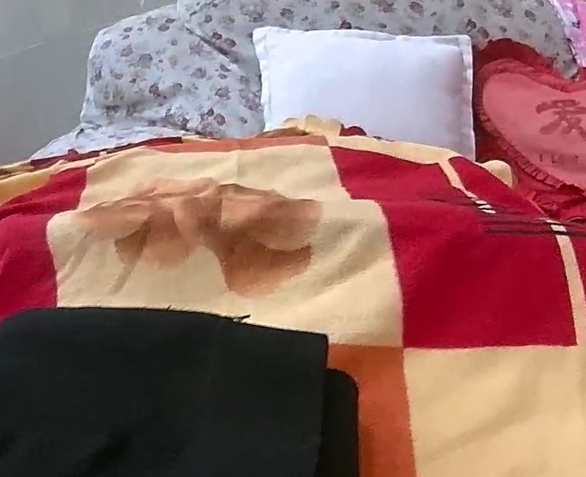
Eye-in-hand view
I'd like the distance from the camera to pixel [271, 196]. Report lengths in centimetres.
41 cm

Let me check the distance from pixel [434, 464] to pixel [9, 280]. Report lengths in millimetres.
341 mm

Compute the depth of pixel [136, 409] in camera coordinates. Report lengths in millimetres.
173 mm

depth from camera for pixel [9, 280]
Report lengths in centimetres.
33 cm

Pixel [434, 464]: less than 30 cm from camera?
Yes

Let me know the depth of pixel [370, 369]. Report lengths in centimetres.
24 cm

